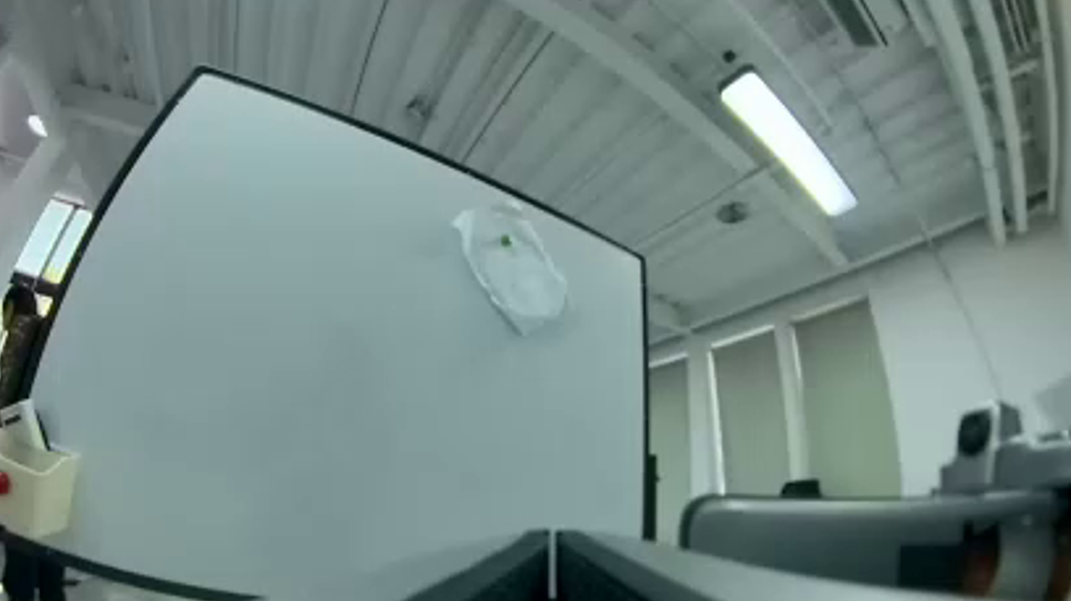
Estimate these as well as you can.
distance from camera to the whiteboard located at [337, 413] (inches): 21.6
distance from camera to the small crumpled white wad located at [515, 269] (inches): 31.2
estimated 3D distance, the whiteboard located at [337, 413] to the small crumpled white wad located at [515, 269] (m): 0.437
